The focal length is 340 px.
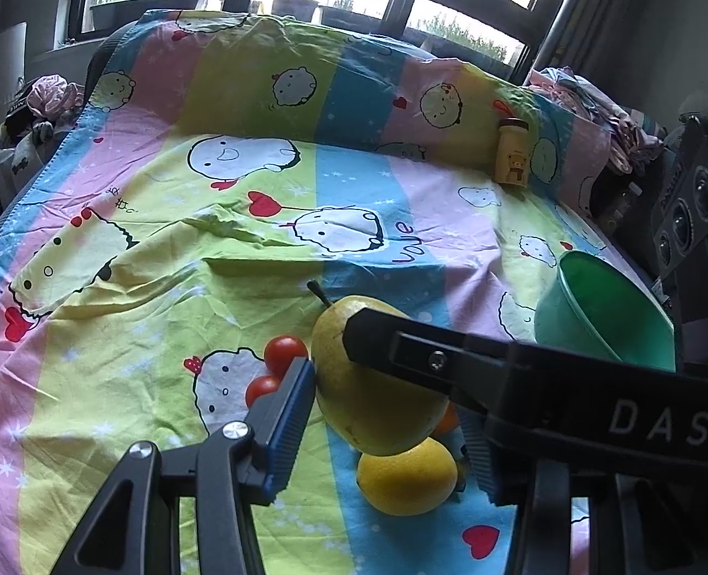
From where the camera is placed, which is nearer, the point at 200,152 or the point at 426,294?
the point at 426,294

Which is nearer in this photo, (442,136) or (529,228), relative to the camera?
(529,228)

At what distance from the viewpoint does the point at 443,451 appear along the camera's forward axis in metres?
0.171

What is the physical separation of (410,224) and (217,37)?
0.472 metres

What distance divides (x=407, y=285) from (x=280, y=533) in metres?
0.228

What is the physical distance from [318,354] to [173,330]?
14.3cm

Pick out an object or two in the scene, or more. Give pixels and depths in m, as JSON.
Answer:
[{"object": "tilted green bowl", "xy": [605, 315], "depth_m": 0.342}]

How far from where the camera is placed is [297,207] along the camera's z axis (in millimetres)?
379

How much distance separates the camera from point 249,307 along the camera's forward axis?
0.837 feet

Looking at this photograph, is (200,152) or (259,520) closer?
(259,520)

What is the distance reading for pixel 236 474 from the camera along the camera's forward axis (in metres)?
0.065

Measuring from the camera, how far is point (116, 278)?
0.777 feet

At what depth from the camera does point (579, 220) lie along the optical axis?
0.630m

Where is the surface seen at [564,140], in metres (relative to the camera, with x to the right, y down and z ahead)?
(0.491, -0.353, 0.631)

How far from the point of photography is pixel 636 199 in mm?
604

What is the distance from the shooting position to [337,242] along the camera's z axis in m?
0.326

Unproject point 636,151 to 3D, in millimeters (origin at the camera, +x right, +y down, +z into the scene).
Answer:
(711, -350, 582)

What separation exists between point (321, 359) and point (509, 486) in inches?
3.04
